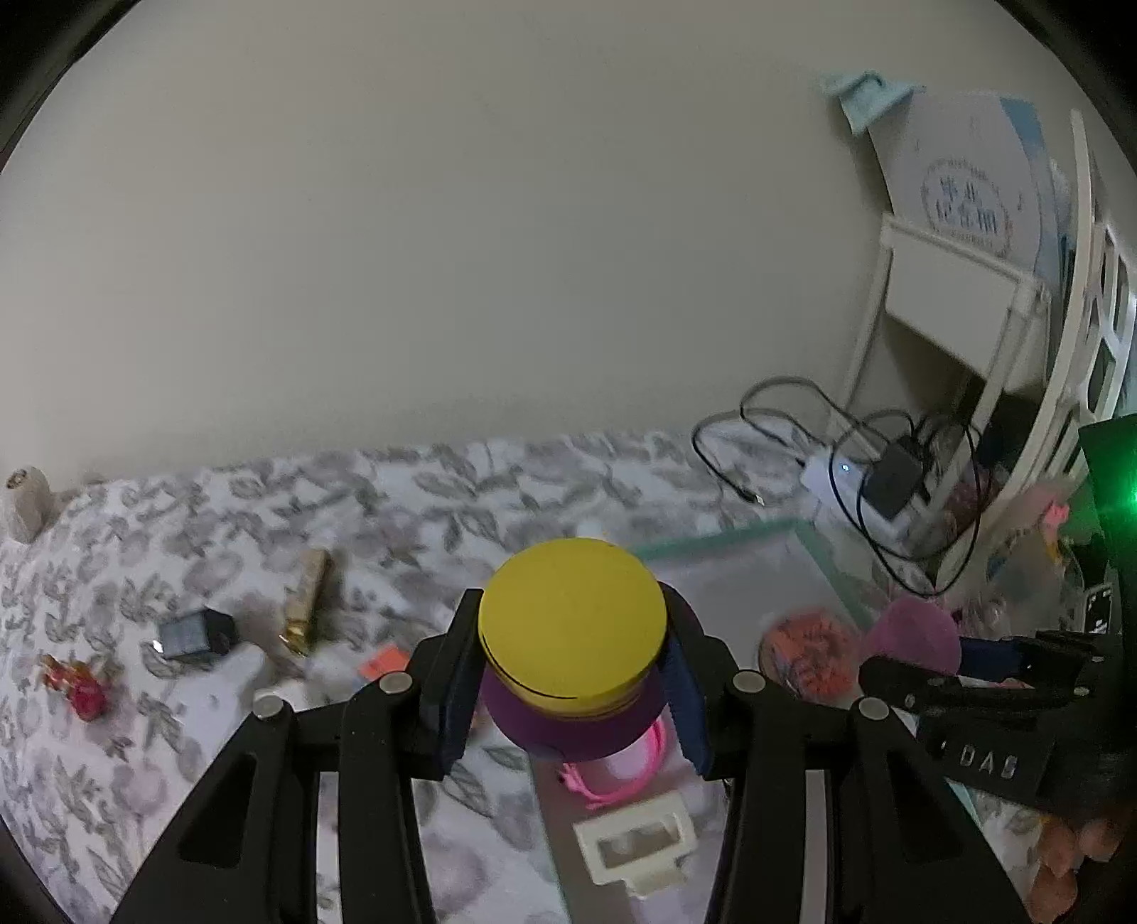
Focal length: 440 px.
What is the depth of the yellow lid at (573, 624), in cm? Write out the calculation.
Physical size: about 4.2 cm
Endpoints: (494, 575), (646, 670)
Size in pixels = sqrt((646 - 494)^2 + (670 - 575)^2) = 179 px
Distance = focal length * physical size / size in pixels = 440 * 4.2 / 179 = 10.3 cm
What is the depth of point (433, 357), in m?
0.393
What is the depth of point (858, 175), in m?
0.307
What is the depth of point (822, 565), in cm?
27.3
